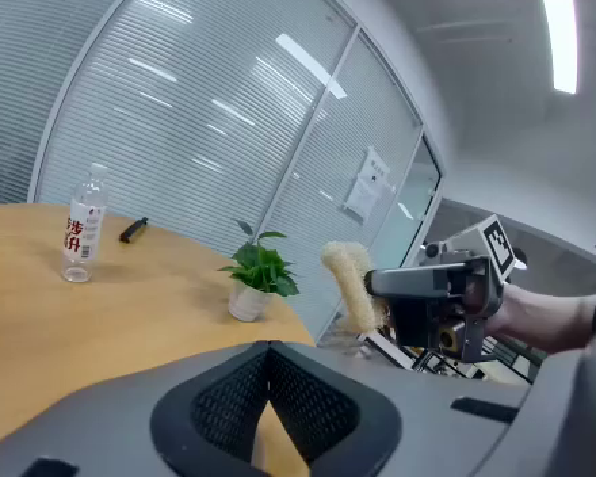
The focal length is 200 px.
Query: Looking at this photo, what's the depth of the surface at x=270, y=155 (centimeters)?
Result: 94.2 centimeters or so.
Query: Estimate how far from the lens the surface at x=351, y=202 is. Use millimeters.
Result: It's about 1249 millimeters away.
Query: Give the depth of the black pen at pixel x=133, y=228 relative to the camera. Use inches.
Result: Around 21.3 inches.
